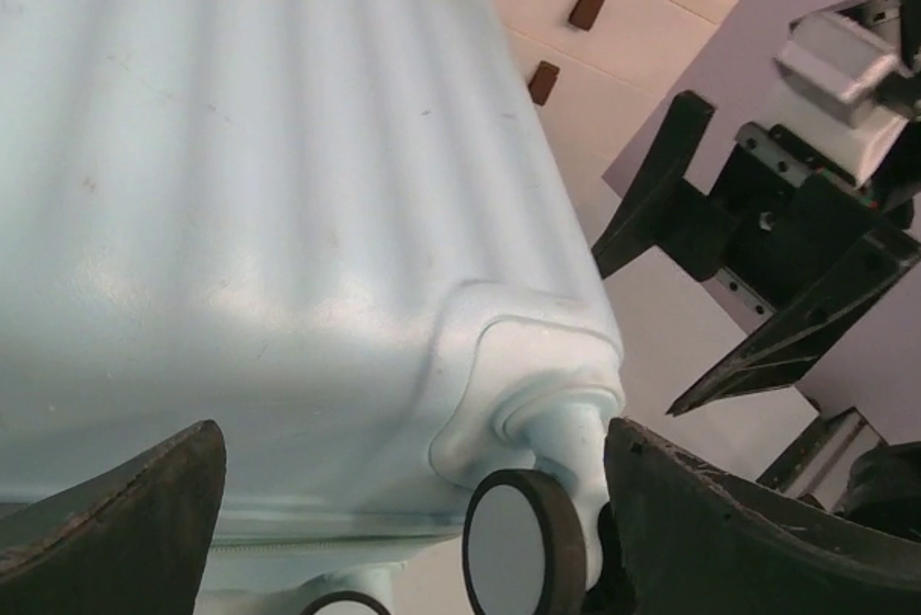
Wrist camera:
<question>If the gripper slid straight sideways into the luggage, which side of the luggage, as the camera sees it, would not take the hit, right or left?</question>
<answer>left</answer>
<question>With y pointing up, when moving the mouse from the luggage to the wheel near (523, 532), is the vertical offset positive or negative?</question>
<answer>negative</answer>
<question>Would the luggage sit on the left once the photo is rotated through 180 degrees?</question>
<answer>no</answer>
